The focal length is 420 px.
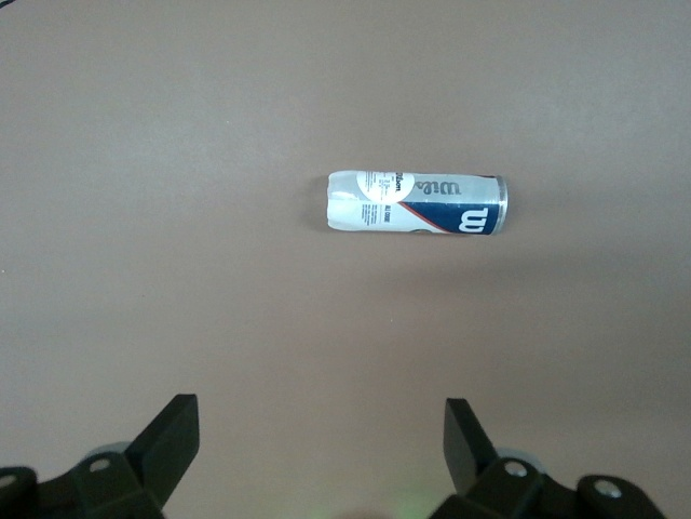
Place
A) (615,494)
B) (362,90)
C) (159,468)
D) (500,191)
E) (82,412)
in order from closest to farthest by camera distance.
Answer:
1. (615,494)
2. (159,468)
3. (500,191)
4. (362,90)
5. (82,412)

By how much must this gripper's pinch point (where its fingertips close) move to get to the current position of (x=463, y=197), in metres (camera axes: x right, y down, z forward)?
(0.147, -0.142, 0.333)

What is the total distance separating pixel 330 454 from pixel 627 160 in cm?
60.3

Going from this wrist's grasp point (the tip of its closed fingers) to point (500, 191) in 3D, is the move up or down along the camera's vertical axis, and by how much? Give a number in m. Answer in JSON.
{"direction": "up", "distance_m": 0.149}

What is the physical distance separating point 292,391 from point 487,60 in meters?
0.53

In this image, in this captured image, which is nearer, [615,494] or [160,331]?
[615,494]

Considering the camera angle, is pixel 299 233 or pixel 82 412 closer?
pixel 299 233

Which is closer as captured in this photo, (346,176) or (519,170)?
(346,176)

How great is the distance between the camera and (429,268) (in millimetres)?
591

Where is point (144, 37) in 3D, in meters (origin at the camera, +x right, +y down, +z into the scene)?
(-0.260, -0.287, 0.526)

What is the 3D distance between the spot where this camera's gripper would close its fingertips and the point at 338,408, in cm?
49.7

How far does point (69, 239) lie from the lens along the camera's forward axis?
0.58 meters

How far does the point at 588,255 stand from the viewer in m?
0.59

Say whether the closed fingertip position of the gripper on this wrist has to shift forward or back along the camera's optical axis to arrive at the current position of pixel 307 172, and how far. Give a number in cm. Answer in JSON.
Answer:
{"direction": "forward", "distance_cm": 39.8}

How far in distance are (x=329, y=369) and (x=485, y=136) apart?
392mm

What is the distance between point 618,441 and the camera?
0.65 m

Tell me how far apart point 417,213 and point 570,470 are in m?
0.50

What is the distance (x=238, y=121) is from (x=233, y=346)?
31.6 cm

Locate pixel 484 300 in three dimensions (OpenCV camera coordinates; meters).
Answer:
(0.194, 0.051, 0.601)

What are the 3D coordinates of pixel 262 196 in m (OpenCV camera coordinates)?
(-0.117, -0.092, 0.568)

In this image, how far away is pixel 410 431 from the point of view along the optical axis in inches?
25.39

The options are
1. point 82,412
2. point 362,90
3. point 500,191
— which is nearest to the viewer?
point 500,191

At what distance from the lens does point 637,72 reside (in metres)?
0.54

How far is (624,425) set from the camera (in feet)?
2.12

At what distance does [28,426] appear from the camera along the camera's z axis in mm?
640

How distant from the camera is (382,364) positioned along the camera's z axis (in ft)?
2.04

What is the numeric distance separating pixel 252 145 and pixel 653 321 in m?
0.63
